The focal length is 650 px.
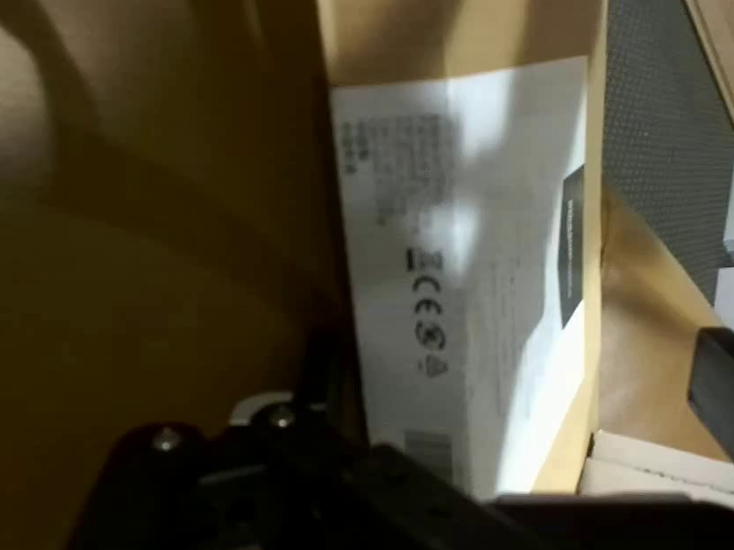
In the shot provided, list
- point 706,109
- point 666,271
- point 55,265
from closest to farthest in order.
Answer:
point 55,265 → point 666,271 → point 706,109

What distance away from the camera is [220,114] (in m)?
0.160

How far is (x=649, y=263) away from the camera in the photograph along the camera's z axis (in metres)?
0.381

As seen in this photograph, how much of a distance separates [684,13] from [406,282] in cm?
187.1

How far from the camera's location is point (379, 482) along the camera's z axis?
9.0 centimetres

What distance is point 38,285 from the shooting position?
5.13 inches

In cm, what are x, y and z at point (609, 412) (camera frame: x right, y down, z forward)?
(12.3, 7.0, 32.4)

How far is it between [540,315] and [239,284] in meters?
0.095

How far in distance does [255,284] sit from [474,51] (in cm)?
7.6

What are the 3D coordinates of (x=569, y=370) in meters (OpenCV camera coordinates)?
(0.076, 0.036, 0.239)

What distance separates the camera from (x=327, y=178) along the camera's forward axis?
183mm

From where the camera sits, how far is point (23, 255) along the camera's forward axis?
12.9cm

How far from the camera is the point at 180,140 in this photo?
0.502 feet

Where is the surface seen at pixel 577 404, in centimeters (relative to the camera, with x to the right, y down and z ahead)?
(8.5, 5.2, 25.6)

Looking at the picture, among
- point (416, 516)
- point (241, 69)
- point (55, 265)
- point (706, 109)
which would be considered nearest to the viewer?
point (416, 516)

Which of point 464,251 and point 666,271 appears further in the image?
point 666,271

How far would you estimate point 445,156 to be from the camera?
13.4 centimetres

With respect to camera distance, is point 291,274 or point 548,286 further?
point 548,286

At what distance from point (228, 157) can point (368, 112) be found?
0.042m

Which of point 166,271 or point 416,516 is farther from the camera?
point 166,271

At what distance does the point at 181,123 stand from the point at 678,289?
13.73 inches

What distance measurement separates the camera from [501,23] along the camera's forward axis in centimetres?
15.2

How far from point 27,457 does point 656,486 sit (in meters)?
0.226
